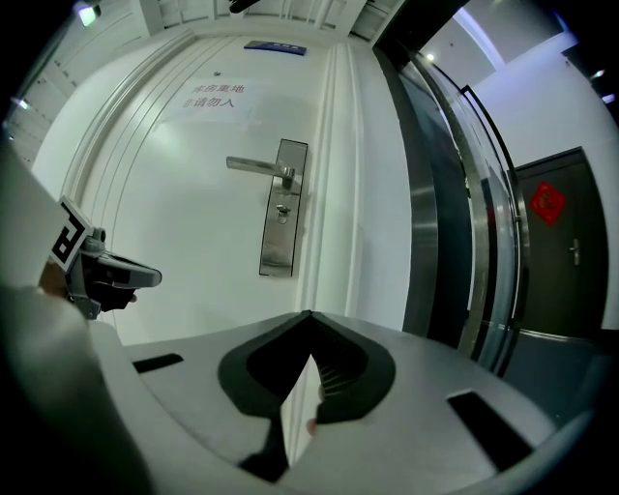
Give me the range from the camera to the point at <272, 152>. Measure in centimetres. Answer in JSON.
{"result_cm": 31.6}
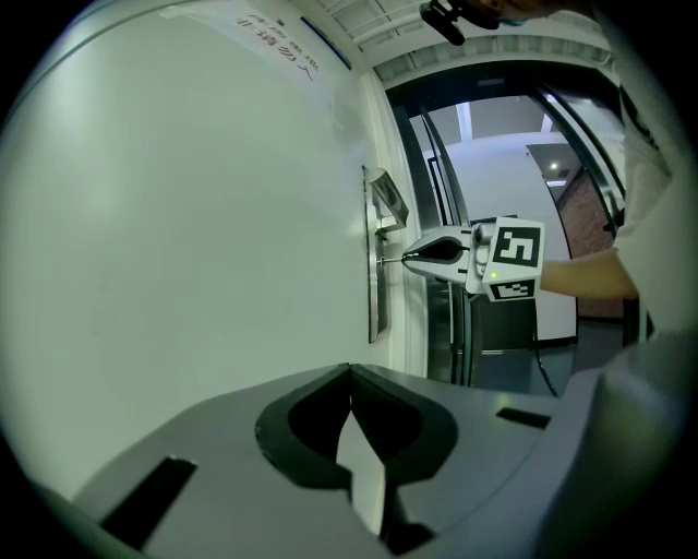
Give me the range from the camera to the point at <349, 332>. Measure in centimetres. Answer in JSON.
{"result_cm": 20.6}
